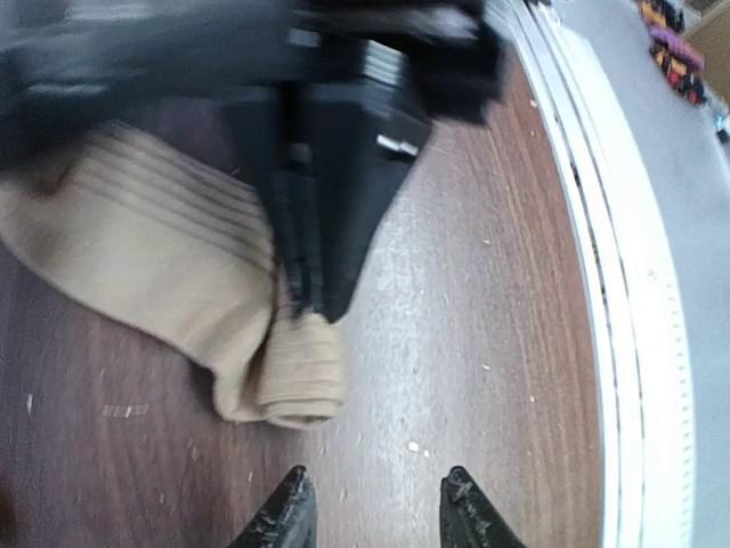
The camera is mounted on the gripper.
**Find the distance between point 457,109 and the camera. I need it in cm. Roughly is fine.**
11

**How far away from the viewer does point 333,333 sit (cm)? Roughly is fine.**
13

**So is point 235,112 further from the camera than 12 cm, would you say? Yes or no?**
no

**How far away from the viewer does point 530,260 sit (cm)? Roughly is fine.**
20

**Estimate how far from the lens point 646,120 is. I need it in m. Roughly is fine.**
0.32

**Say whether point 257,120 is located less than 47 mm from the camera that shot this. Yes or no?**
no

